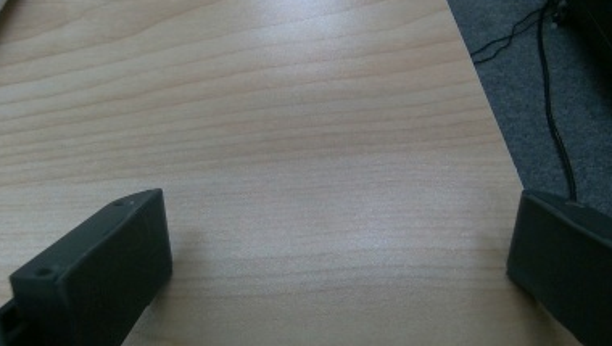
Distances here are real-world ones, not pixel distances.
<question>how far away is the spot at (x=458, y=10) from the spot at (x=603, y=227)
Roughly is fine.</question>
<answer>126 centimeters</answer>
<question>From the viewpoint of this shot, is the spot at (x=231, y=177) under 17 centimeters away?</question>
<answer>yes</answer>
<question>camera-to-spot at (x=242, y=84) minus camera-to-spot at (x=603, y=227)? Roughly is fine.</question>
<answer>6 centimeters</answer>
